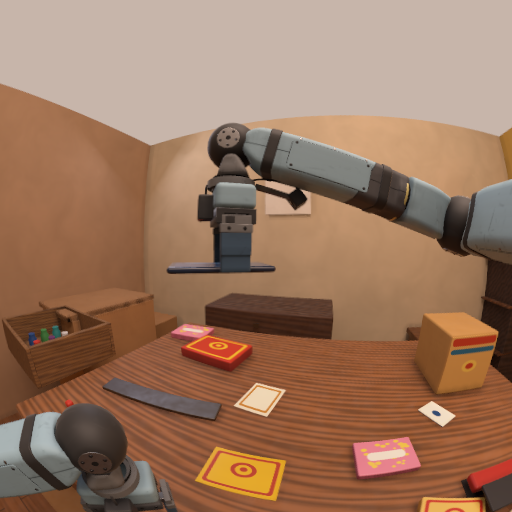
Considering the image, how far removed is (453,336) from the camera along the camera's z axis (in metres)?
0.590

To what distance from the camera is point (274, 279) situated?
6.655ft

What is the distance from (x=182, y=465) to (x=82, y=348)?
2.333ft

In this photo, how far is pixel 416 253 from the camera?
5.379 ft

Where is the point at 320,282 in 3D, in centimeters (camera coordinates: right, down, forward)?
(54.5, 22.4, 190.7)

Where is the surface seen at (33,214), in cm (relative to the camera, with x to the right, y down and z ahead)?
(-170.6, -31.8, 118.2)

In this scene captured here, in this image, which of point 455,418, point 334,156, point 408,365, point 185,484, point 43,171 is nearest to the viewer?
point 334,156

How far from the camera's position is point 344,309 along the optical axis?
6.073ft

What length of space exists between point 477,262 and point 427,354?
58.02 inches

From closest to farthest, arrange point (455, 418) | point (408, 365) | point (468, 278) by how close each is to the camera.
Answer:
point (455, 418), point (408, 365), point (468, 278)

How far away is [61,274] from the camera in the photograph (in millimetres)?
1467

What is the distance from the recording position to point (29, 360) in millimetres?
519

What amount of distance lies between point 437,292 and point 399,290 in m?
0.387

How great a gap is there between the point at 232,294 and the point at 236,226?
177.9 cm

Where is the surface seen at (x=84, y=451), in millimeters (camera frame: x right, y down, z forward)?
(-145, 165, 107)

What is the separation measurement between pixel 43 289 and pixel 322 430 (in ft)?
6.720

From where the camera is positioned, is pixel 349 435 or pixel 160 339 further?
pixel 160 339

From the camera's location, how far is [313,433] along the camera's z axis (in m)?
0.552

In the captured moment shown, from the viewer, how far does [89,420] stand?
13.2 centimetres

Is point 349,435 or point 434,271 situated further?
point 434,271

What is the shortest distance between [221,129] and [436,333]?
3.371ft

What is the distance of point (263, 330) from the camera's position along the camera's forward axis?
4.919ft

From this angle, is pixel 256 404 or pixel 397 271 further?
pixel 397 271
